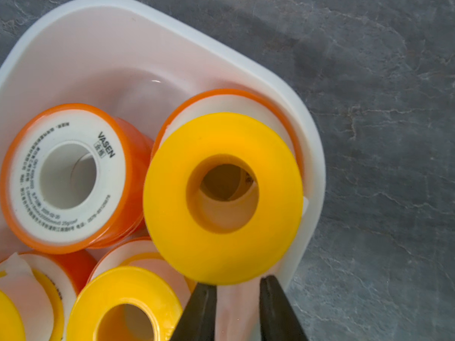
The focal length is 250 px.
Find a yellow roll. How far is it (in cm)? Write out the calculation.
Position in the image: (220, 254)
Edge pixels: (144, 198), (303, 198)
Size in pixels = 303 - 144 = 159 px
True size ≈ 5.8 cm
Depth = focal length × true size / size in pixels = 250 × 5.8 / 159 = 9.1 cm
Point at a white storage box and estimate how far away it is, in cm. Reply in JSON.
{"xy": [105, 53], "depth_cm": 15.6}
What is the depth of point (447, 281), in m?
0.154
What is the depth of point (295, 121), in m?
0.111
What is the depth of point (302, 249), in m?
0.102
